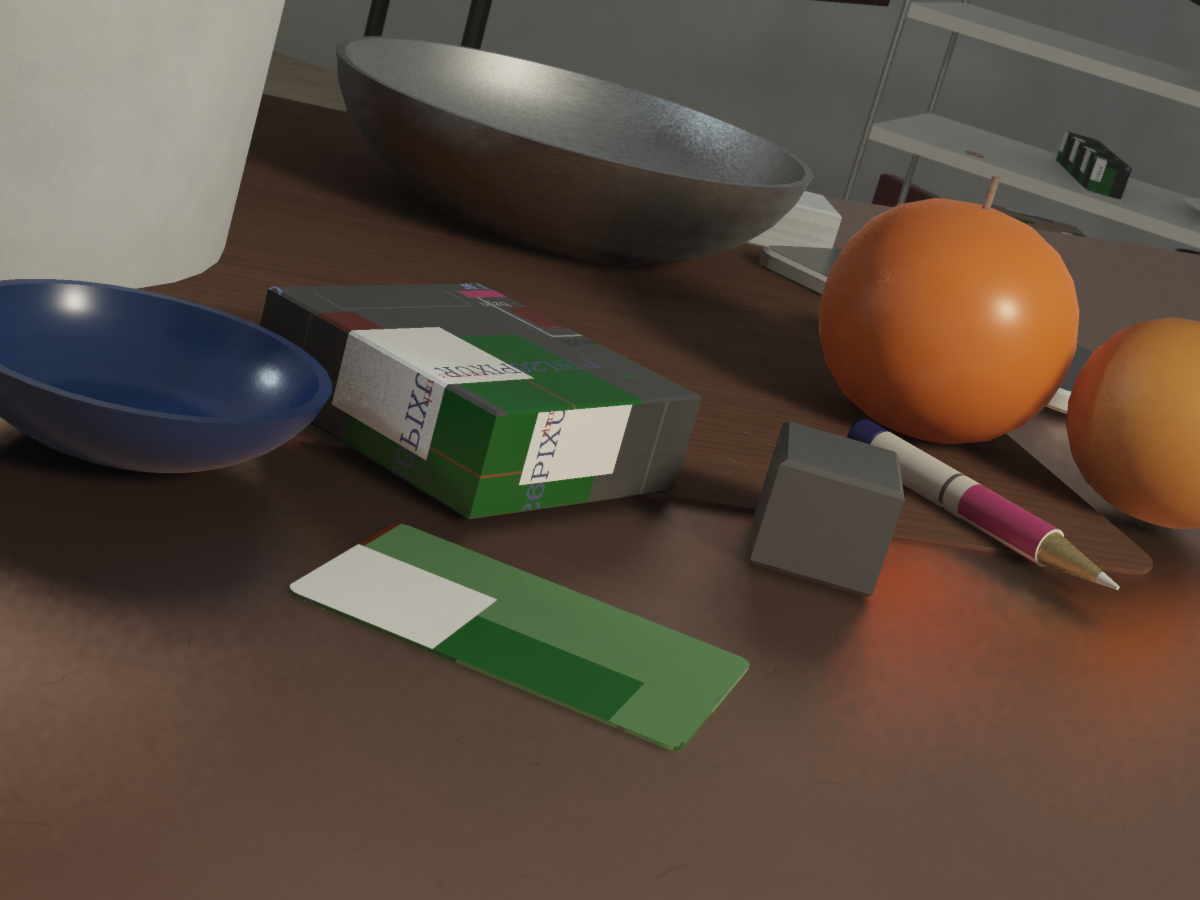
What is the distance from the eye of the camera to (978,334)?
59.4cm

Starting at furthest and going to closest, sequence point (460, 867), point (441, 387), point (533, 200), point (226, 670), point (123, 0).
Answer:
point (533, 200) → point (123, 0) → point (441, 387) → point (226, 670) → point (460, 867)

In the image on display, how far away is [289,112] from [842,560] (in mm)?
438

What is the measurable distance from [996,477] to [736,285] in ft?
0.591

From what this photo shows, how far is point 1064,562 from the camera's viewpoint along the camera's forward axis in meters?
0.540

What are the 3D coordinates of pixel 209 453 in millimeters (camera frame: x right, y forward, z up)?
(-82, 428, -1)

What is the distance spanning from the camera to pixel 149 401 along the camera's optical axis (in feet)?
1.555

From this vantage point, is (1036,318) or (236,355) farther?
(1036,318)

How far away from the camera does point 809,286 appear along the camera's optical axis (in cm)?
79.3

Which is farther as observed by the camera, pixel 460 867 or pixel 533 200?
pixel 533 200

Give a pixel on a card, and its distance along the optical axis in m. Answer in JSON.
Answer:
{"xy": [528, 633], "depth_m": 0.419}

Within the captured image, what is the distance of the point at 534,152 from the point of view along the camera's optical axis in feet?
2.211

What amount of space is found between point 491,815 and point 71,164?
259mm

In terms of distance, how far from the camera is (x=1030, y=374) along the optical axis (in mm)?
603

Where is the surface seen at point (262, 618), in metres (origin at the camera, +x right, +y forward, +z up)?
(-0.065, 0.395, -0.033)

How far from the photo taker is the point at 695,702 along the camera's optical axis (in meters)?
0.410

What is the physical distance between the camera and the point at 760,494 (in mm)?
525

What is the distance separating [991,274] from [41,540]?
304 mm
